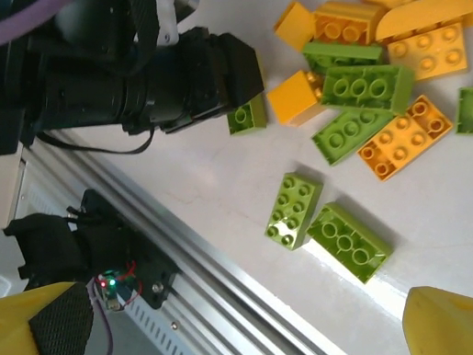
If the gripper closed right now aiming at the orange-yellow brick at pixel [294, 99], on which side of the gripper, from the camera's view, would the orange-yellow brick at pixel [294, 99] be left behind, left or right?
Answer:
right
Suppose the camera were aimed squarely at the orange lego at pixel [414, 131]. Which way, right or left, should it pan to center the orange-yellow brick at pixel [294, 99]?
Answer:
left
